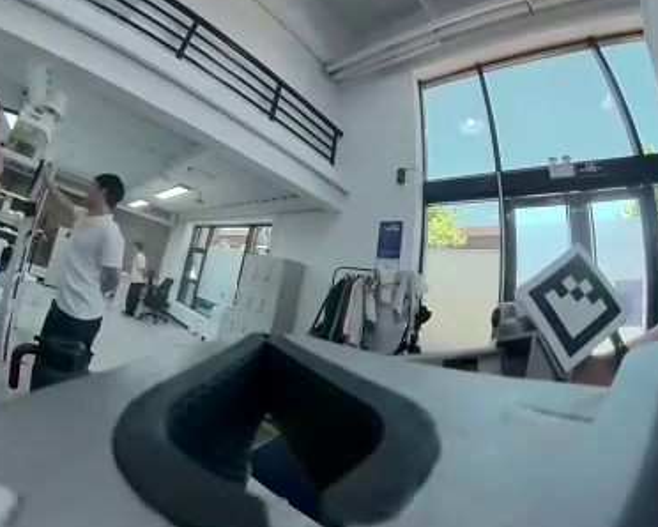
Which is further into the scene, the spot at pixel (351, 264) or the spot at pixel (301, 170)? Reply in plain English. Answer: Of the spot at pixel (351, 264) and the spot at pixel (301, 170), the one sitting further away is the spot at pixel (351, 264).
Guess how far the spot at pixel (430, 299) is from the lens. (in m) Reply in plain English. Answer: The z-distance from the camera to the spot at pixel (430, 299) is 3.24 metres.
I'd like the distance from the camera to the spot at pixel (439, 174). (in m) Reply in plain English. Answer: The spot at pixel (439, 174) is at a depth of 3.37 metres.
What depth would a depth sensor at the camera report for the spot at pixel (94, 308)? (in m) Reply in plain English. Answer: Measured from the camera, the spot at pixel (94, 308) is 1.10 metres away.
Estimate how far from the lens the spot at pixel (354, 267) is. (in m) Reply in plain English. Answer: The camera depth at the spot at pixel (354, 267) is 3.47 metres.
